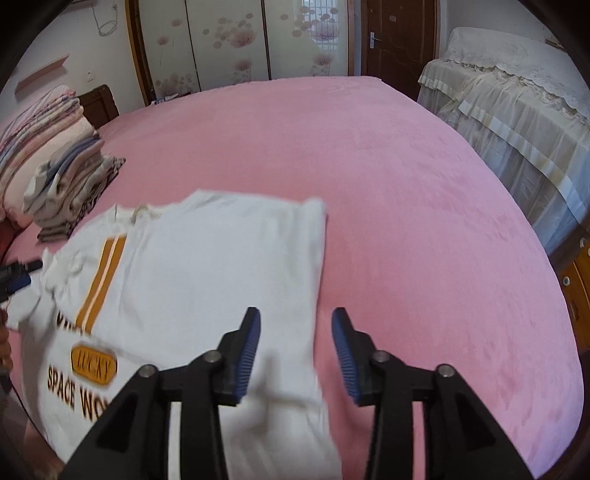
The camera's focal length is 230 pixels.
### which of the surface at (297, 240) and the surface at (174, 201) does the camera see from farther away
The surface at (174, 201)

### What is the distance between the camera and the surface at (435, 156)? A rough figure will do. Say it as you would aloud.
Thirty-three centimetres

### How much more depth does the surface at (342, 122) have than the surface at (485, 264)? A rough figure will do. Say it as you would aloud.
Twenty-five centimetres

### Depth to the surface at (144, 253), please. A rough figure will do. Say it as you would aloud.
Twenty-three centimetres

